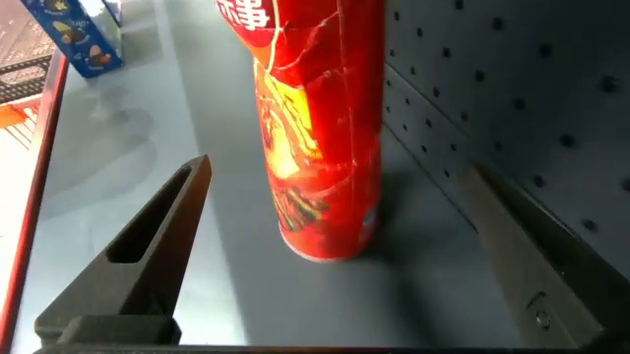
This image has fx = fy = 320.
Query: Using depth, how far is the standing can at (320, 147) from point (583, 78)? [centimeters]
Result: 9.9 cm.
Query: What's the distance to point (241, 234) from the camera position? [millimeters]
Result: 233 mm.
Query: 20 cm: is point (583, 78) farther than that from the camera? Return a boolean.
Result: False
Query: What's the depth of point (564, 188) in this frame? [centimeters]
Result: 14.1 cm.
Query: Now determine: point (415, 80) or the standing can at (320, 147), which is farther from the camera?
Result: Point (415, 80).
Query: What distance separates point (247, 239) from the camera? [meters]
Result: 0.231 m.
